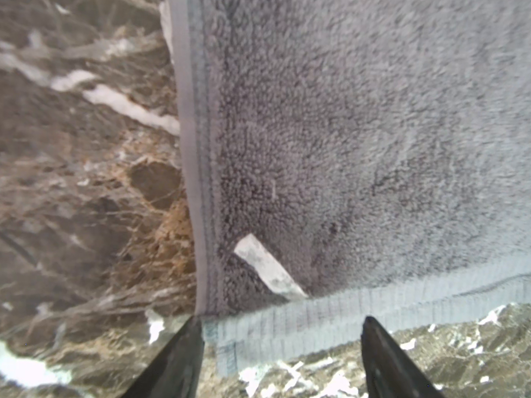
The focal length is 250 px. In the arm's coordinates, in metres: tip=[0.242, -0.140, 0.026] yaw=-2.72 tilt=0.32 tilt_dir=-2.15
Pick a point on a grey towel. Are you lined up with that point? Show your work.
Grey towel: pixel (410, 114)
Going straight down, the gripper lands at: (266, 298)
Error right in the picture ≈ 0.056 m
Error up in the picture ≈ 0.074 m
Picture right, in the arm's axes = (cos(yaw), sin(yaw)) = (cos(-2.72), sin(-2.72)) = (-0.912, -0.409)
Picture up, in the arm's axes = (-sin(yaw), cos(yaw)) = (0.409, -0.912)
Move = error right · picture right + error up · picture up = 0.056 · (-0.912, -0.409) + 0.074 · (0.409, -0.912) = (-0.021, -0.090) m
Target = tip + move = (0.242, -0.140) + (-0.021, -0.090) = (0.221, -0.230) m
Length of the move = √((-0.021)² + (-0.090)²) = 0.092 m
Lined up (within 0.02 m)? 0.092 ≥ 0.02, so no
